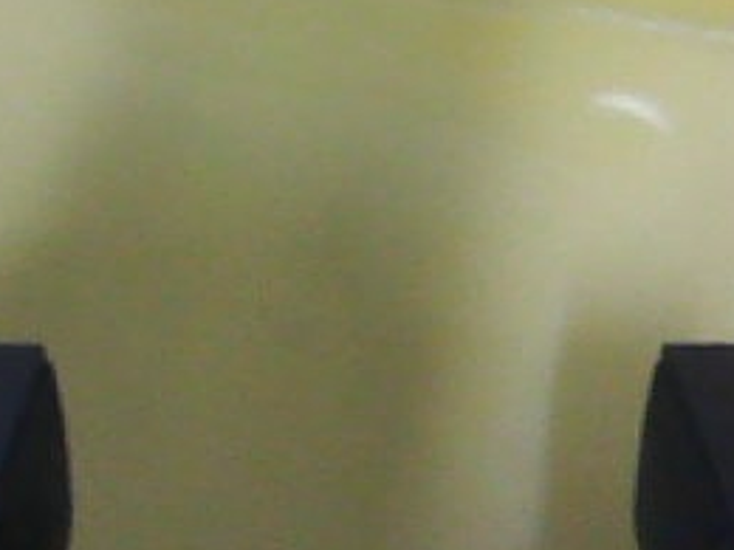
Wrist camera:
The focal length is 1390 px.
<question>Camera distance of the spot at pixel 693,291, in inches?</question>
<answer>6.5in or so.</answer>
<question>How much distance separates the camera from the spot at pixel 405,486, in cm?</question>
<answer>16.4cm from the camera.</answer>
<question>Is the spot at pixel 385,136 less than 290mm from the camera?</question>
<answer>yes</answer>
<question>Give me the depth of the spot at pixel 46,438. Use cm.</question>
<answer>Roughly 11.3cm.</answer>
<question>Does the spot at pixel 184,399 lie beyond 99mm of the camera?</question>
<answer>yes</answer>
